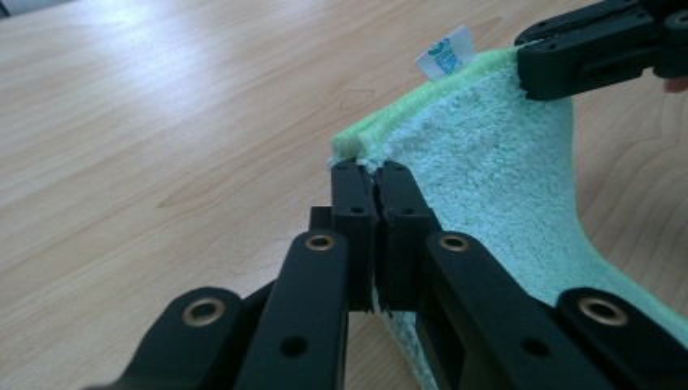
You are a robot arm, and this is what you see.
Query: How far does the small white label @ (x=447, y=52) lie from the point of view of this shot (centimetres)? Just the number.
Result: 12.3
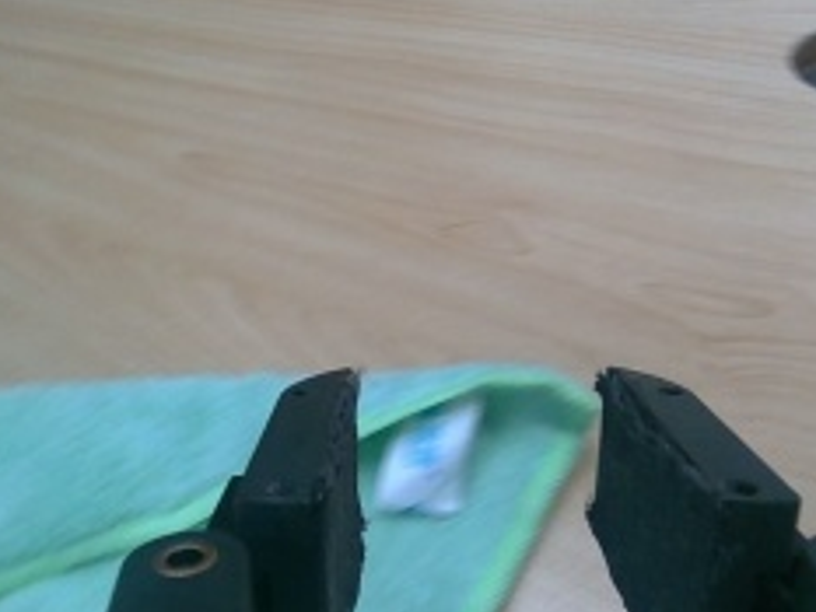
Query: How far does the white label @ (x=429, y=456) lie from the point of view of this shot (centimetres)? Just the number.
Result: 20.3
